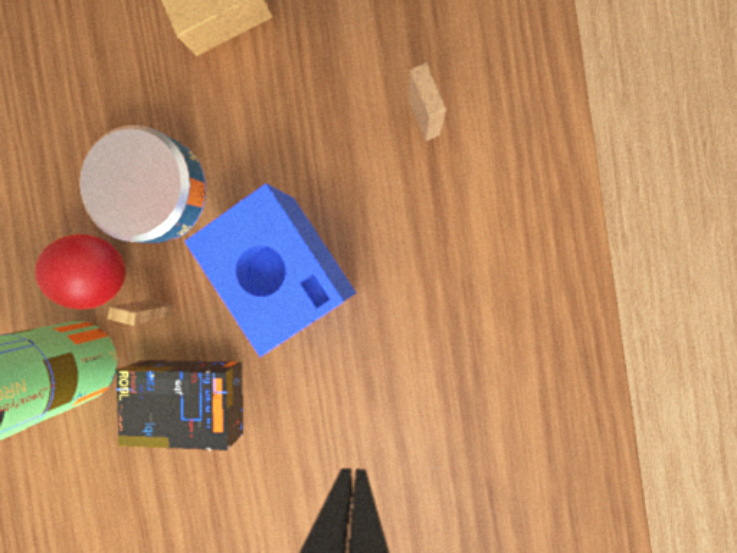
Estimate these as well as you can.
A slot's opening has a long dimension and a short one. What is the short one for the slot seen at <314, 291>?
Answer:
1.1 centimetres
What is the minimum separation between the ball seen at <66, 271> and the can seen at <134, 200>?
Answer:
0.8 centimetres
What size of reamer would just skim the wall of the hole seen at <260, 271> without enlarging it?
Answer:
3.3 centimetres
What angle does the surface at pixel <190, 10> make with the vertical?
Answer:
90 degrees
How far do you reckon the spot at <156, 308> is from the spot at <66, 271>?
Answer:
6.2 centimetres
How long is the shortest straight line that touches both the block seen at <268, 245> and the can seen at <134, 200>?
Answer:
3.0 centimetres
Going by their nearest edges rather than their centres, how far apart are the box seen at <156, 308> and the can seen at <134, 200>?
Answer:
4.6 centimetres
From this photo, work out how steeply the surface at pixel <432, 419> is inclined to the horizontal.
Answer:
0 degrees
